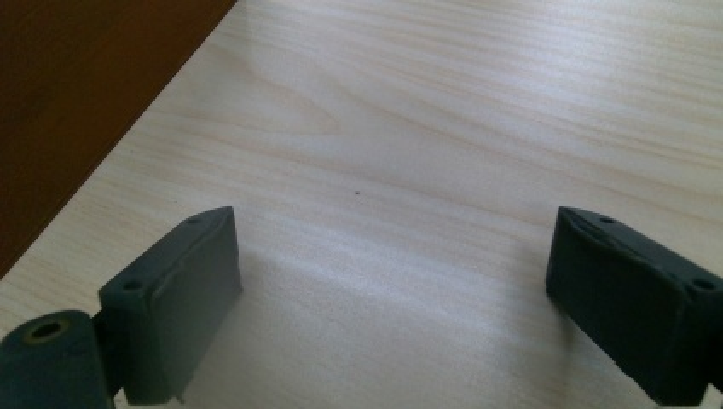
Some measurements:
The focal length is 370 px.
Query: So how far away from us is pixel (619,212) in this picture in m? Reply in plain English.
Result: Pixel (619,212) is at a depth of 0.110 meters.
Query: Say the depth of pixel (556,138). (Unit: m) Reply in plain English.
Result: Pixel (556,138) is at a depth of 0.123 meters.
Query: How far is pixel (551,309) to pixel (508,51) in m? Reply in plain English.
Result: Pixel (551,309) and pixel (508,51) sit about 0.099 meters from each other.
Query: Determine whether pixel (508,51) is positioned farther from the camera than pixel (551,309). Yes or no?
Result: yes
Query: Are the camera and pixel (520,51) separated by more than 0.26 meters? Yes or no?
Result: no
Query: From this vantage point, how far off is pixel (323,280) in m? Reply in plain English.
Result: Looking through the camera, pixel (323,280) is about 0.101 meters away.
Query: the depth at pixel (510,377) in m? Reply in plain English.
Result: The camera sees pixel (510,377) at a depth of 0.089 meters.
